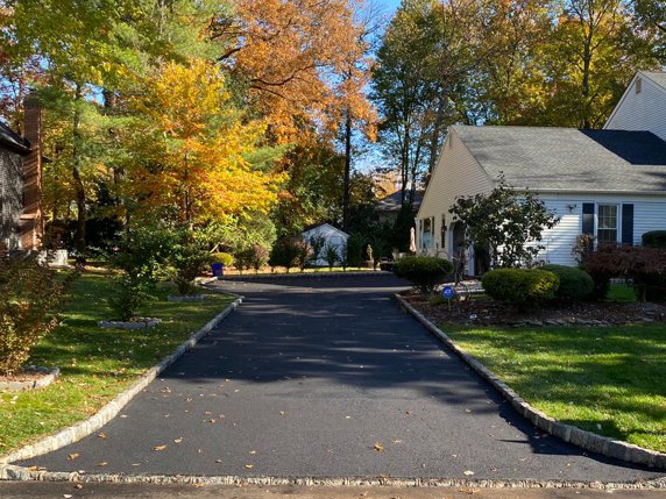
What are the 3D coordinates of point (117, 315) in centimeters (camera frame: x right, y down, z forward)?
(-428, 132, 1353)

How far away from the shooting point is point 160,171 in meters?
24.5

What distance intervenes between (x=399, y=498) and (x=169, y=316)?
10.2 metres

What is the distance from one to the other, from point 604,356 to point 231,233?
45.1 feet

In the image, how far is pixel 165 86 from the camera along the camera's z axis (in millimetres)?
23854

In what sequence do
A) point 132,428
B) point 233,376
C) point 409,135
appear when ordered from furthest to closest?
point 409,135, point 233,376, point 132,428

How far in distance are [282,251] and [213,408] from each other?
2869 cm

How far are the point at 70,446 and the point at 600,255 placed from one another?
11825mm

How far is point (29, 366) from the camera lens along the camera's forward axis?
8.94 metres

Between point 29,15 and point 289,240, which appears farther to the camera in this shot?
point 289,240

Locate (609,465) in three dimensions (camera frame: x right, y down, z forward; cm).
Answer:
(256, 200, 612)

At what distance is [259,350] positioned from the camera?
11.5m

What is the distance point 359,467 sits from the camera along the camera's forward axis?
6.00 metres

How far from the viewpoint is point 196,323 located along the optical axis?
1382 centimetres

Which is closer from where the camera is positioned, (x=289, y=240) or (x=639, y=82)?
(x=639, y=82)

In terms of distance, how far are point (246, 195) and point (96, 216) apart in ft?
30.6

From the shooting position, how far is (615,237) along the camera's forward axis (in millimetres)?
23808

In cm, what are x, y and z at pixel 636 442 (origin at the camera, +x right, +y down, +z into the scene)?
(296, 189, 646)

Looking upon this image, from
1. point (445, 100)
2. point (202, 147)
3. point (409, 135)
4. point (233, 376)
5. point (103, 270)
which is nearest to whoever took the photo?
point (233, 376)

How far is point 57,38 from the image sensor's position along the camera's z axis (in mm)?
12768

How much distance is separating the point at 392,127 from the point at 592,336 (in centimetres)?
4504

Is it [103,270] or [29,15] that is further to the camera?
[103,270]

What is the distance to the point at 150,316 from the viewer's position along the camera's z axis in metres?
14.4
